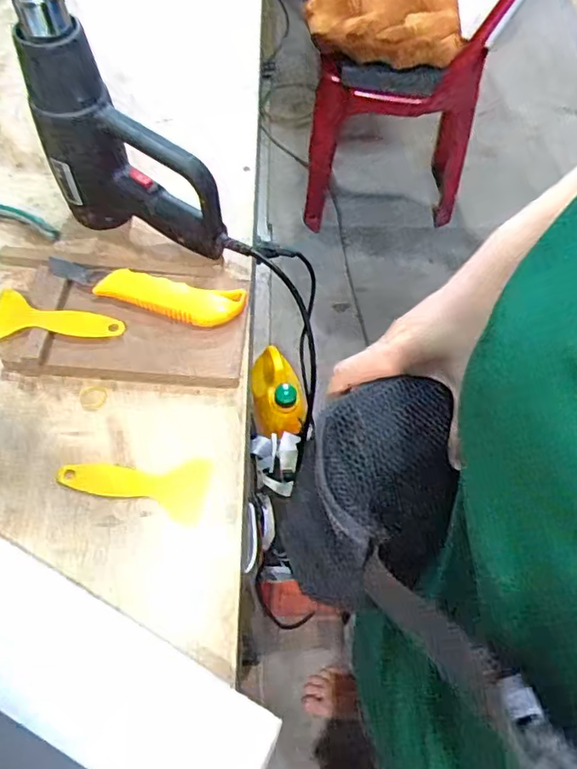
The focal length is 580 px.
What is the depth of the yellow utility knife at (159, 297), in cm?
52.9
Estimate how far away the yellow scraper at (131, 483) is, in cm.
45.7
